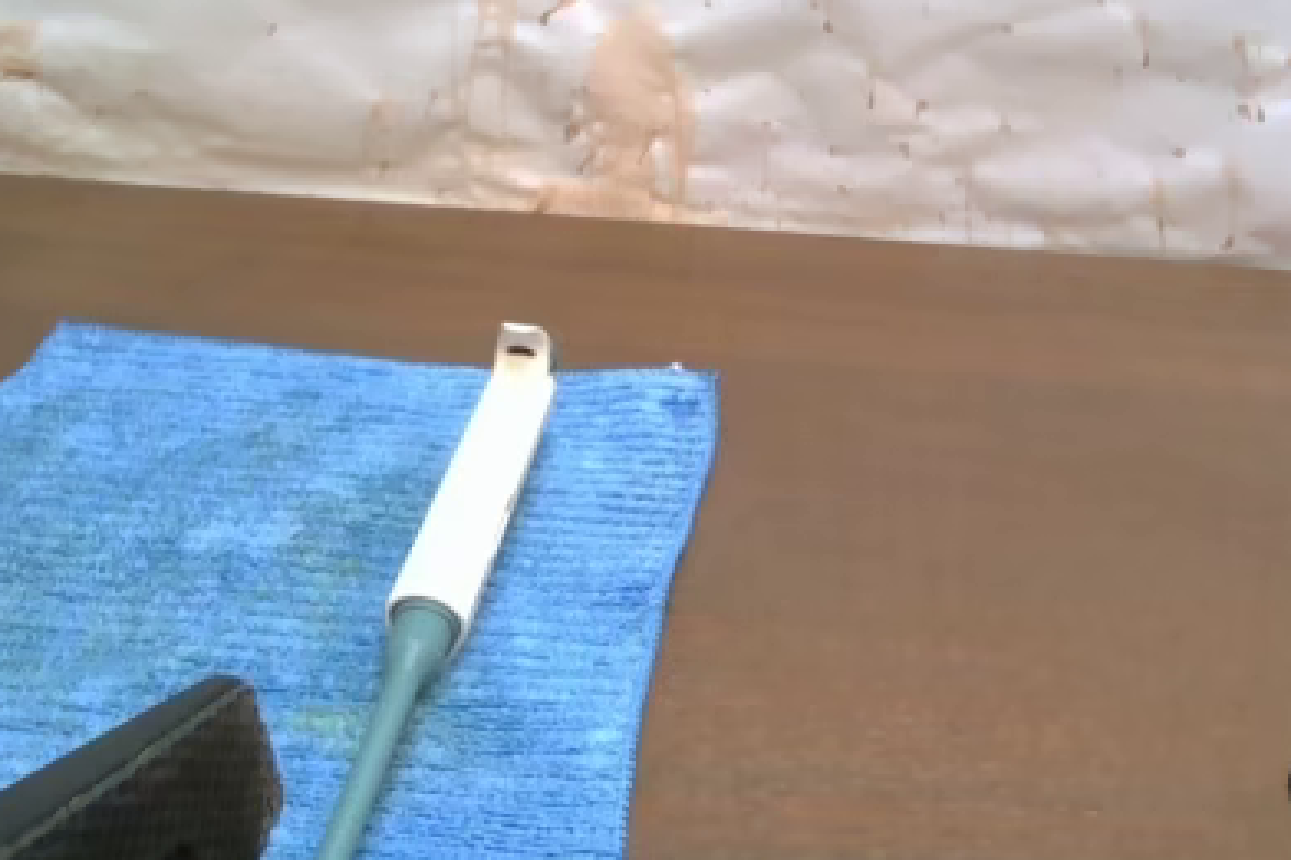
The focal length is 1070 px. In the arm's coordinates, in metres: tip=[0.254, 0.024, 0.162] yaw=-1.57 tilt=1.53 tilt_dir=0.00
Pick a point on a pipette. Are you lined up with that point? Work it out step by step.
Pipette: pixel (472, 512)
Spot straight below the gripper: below the image
Offset right in the image ≈ -0.100 m
Offset up in the image ≈ 0.215 m
Image right, in the arm's axes = (cos(yaw), sin(yaw)) = (cos(-1.57), sin(-1.57)) = (0.001, -1.000)
Image up, in the arm's axes = (-sin(yaw), cos(yaw)) = (1.000, 0.001)
Move = offset right × image right + offset up × image up = -0.100 × (0.001, -1.000) + 0.215 × (1.000, 0.001) = (0.215, 0.100) m
New position = tip + move = (0.254, 0.024) + (0.215, 0.100) = (0.469, 0.124) m
Length of the move = √(0.215² + 0.100²) = 0.237 m
Lined up (within 0.02 m)? 0.237 ≥ 0.02, so no
